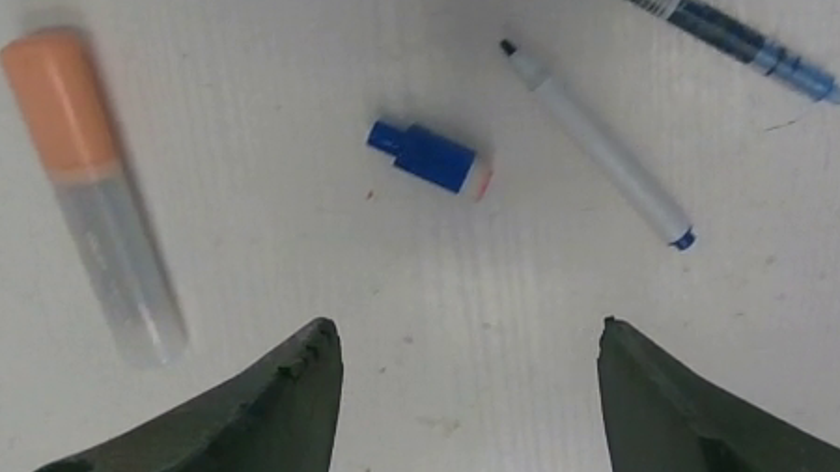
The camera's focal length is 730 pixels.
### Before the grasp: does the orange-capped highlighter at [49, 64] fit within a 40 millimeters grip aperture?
Yes.

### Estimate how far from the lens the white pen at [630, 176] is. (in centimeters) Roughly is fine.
Around 23 centimeters.

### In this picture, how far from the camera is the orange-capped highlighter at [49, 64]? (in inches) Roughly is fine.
Around 9 inches.

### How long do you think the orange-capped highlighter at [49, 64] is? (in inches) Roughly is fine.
Around 5 inches.

